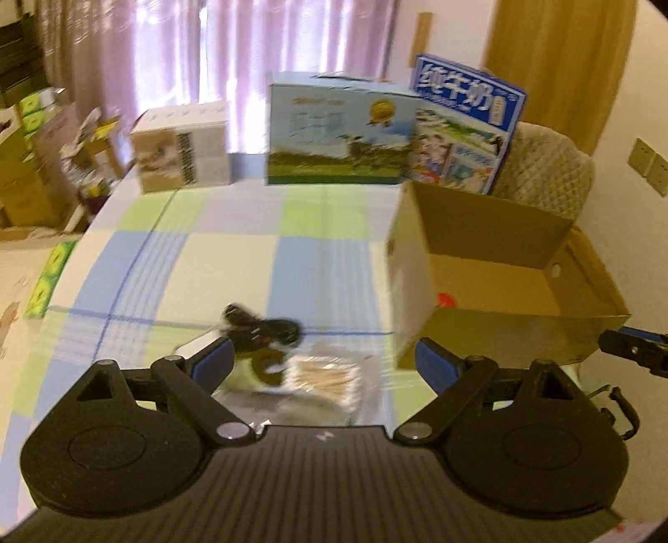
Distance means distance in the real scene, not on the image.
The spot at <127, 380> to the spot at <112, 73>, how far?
Straight line: 67.3 in.

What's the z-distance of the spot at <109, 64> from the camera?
It's roughly 39.8 in from the lens.

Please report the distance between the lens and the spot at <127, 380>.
Close to 3.1 in.

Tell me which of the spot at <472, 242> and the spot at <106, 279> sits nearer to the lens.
Looks like the spot at <106, 279>.

